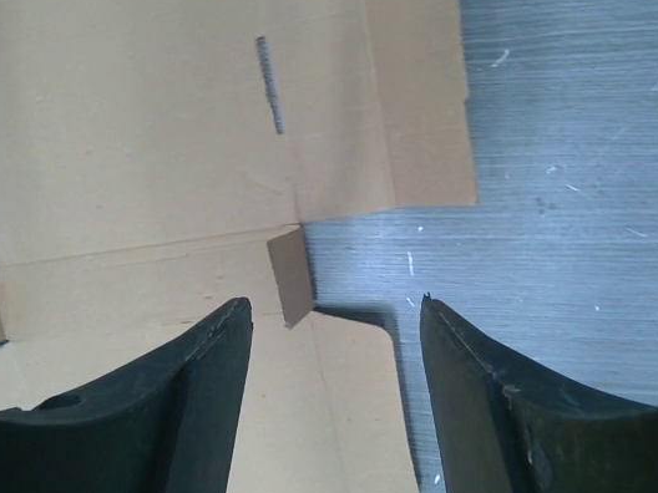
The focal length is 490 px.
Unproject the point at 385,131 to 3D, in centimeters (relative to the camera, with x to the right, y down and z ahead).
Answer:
(3.6, -7.2, 30.6)

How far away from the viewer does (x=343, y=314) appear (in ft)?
1.127

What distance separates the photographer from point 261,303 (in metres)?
0.352

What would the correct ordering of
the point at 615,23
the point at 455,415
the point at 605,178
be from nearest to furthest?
1. the point at 455,415
2. the point at 615,23
3. the point at 605,178

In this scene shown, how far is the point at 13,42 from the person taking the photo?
332mm

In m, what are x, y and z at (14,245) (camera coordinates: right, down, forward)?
(-0.240, 0.000, 0.375)

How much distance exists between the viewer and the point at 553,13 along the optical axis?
0.272 meters

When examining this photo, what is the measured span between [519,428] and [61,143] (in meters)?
0.365

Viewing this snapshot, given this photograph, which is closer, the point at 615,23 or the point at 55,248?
the point at 615,23

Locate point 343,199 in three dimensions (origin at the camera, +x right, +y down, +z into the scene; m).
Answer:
(0.010, -0.031, 0.322)

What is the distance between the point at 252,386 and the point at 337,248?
0.425 ft

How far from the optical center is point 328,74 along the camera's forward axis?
30.2 cm

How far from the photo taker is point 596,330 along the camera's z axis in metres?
0.315

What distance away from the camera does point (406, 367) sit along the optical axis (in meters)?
0.346

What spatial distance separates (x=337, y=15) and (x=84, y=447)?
28.9 cm

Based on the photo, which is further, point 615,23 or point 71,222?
point 71,222

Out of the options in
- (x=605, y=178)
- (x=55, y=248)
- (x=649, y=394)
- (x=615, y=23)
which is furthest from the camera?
(x=55, y=248)

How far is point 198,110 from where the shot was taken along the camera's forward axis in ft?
1.056

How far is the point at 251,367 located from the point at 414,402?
0.404ft

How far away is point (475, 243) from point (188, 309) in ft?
0.687

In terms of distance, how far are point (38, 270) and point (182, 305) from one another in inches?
4.67

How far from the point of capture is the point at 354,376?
355 mm
